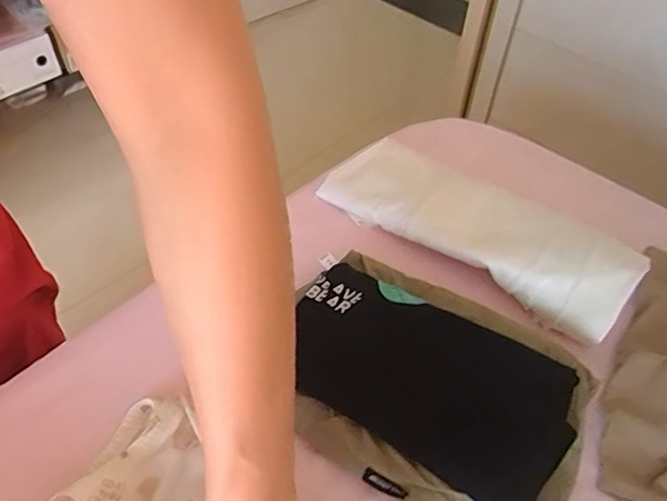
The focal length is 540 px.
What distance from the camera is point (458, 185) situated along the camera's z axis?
2.061 feet

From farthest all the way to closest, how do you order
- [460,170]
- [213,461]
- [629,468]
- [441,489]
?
[460,170]
[629,468]
[441,489]
[213,461]

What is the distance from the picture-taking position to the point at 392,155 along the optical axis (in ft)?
2.167

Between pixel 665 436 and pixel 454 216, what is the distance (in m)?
0.278

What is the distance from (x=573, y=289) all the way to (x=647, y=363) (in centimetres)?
9.1

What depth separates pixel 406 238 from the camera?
59.7cm

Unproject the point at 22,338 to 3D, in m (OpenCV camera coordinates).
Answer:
(-0.323, 0.091, 0.568)

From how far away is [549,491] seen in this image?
42.4 centimetres

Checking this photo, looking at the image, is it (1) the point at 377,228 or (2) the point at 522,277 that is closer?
(2) the point at 522,277

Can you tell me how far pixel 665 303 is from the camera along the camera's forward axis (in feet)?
1.801

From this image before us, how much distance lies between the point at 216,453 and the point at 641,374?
401 millimetres

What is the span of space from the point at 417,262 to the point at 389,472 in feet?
0.803

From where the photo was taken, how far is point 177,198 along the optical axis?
242mm

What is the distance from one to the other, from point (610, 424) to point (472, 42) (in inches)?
37.03

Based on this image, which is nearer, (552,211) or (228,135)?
(228,135)

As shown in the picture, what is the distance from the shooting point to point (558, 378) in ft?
1.513

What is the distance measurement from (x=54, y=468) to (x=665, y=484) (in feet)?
1.610

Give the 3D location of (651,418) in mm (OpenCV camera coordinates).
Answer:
(273, 145, 465)

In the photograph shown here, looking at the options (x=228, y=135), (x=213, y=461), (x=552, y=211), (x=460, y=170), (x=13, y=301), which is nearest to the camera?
(x=228, y=135)

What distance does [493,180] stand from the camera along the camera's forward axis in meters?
0.656

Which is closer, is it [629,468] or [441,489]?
[441,489]

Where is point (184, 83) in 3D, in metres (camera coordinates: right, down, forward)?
(-0.059, -0.067, 0.217)

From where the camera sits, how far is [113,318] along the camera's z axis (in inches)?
20.48
